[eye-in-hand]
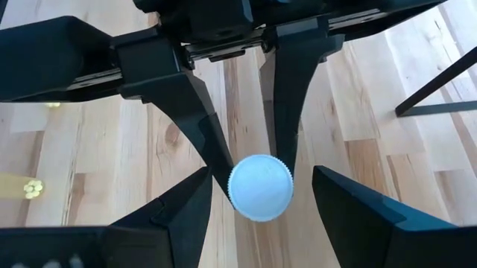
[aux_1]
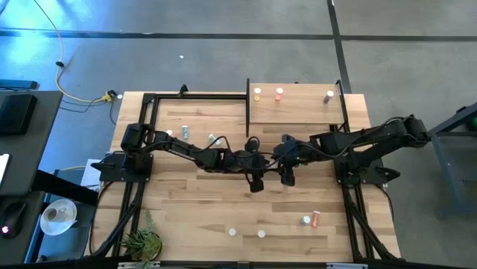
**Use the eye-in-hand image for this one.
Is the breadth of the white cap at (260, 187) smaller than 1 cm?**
no

